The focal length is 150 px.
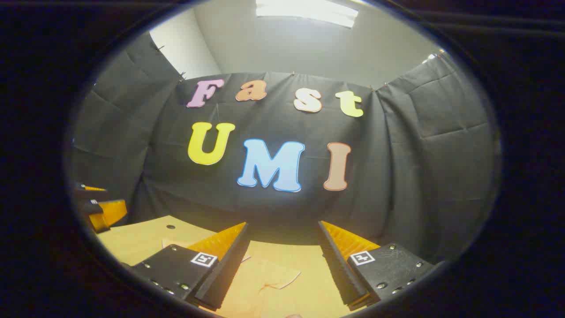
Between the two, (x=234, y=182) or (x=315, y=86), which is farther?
(x=315, y=86)

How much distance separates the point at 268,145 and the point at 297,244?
0.673 metres

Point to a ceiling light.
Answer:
(306,11)

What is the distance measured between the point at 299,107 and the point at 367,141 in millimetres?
538

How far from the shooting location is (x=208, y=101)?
3.032 ft

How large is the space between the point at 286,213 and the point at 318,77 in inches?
52.33

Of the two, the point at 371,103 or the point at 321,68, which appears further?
the point at 321,68

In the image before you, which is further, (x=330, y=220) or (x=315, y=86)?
(x=315, y=86)

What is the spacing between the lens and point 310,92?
1.003m

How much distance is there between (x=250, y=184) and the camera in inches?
29.44

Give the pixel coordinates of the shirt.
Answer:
(260,283)

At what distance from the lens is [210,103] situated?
0.923 metres

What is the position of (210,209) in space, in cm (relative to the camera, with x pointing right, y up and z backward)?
(-41.1, -30.2, -69.3)

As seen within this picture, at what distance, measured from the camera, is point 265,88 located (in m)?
1.004

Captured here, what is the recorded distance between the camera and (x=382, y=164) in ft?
2.476

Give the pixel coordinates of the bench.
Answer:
[132,238]

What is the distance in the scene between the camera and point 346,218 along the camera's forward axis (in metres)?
0.716

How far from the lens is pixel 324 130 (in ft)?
2.821

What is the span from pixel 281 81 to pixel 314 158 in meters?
0.831

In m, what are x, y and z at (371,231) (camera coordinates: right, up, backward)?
(0.558, -0.491, -0.655)
